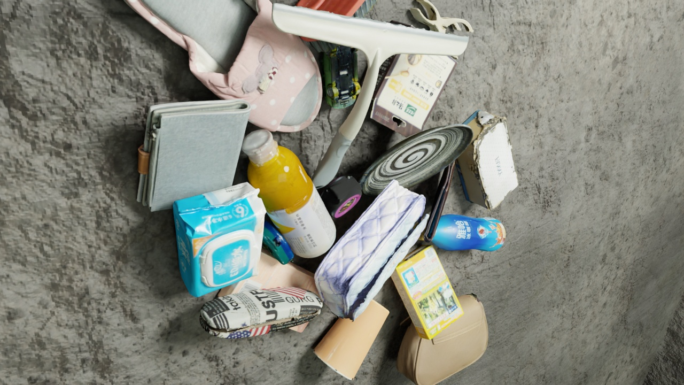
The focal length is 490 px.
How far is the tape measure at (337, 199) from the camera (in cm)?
66.9
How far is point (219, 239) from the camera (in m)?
0.524
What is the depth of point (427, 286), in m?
0.831
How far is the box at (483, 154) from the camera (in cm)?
84.9
